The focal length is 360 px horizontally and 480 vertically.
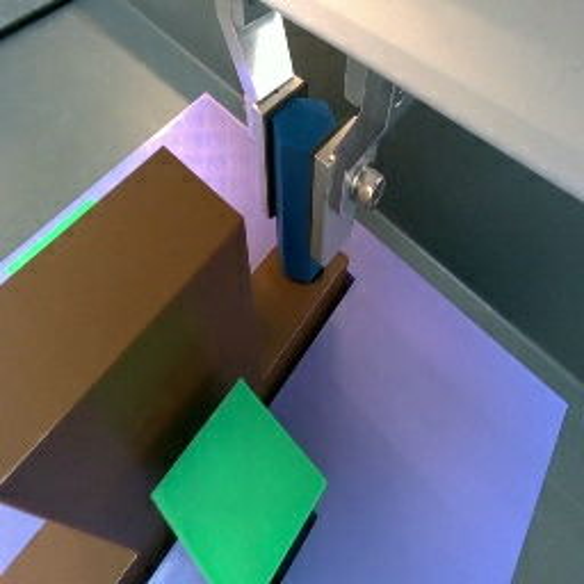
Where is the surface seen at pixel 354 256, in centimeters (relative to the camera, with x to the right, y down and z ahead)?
(3.5, -1.3, 17.9)

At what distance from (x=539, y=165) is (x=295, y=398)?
0.357 feet

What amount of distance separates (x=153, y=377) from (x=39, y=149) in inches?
10.76

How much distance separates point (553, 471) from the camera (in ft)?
0.641

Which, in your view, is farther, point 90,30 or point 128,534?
point 90,30

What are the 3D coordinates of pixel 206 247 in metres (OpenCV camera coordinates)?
(-0.016, -0.007, 0.071)

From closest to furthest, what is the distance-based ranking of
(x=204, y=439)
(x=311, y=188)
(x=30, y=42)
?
(x=204, y=439) → (x=311, y=188) → (x=30, y=42)

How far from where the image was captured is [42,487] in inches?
2.45

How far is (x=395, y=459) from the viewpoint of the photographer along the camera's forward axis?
5.56 inches

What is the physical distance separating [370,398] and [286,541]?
79 millimetres

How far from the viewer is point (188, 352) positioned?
0.255ft

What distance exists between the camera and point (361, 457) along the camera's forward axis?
0.141 m

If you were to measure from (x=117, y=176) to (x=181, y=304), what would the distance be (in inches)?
5.95

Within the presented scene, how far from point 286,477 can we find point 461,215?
19.1 centimetres

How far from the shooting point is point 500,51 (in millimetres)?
59

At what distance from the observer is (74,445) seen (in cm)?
6.4

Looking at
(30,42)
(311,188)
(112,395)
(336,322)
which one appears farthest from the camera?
(30,42)

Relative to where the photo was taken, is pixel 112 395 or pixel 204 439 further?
pixel 204 439

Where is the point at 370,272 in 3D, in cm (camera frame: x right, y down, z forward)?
(4.2, -0.7, 17.6)

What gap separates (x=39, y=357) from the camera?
0.204ft

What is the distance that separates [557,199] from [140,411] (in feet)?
0.708

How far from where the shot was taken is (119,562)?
112 mm

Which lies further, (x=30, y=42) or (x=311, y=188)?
(x=30, y=42)
